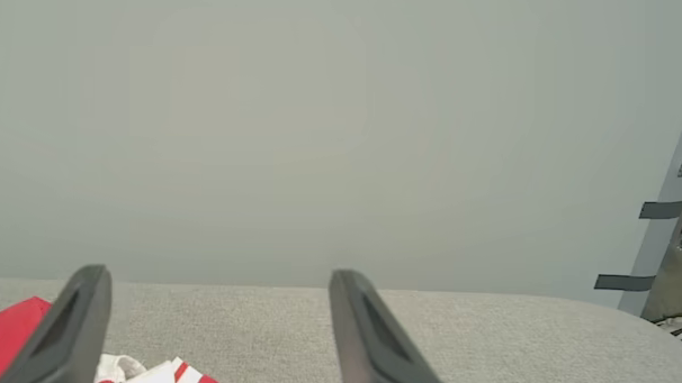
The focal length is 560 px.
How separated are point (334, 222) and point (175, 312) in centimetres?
28.8

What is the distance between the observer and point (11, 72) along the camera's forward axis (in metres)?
0.57

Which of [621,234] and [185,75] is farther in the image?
[621,234]

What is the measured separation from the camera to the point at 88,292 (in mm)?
91

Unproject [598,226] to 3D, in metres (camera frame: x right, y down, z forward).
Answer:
(0.282, 0.042, 0.707)

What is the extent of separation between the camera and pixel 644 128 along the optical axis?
668 millimetres

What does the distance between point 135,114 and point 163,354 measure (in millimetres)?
338

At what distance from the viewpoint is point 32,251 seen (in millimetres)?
647

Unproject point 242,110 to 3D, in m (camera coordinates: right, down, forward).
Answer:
(-0.108, -0.090, 0.613)

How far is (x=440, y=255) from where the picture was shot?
69.9 centimetres

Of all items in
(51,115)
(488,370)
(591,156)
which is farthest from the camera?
(591,156)

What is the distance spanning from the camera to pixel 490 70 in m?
0.63

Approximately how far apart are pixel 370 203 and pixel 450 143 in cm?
10.7

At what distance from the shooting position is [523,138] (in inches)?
25.93

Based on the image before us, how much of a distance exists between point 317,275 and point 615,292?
13.87 inches

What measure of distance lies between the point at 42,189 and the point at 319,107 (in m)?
0.35

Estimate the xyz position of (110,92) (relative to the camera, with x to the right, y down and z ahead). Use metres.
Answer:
(-0.254, -0.113, 0.590)

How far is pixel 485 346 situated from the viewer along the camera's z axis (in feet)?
1.40

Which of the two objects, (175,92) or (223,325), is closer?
(223,325)

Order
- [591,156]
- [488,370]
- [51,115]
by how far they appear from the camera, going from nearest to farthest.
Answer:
1. [488,370]
2. [51,115]
3. [591,156]

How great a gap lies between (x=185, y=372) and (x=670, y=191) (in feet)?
2.04

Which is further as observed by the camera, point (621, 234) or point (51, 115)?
point (621, 234)

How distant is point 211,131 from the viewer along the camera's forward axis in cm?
61.8
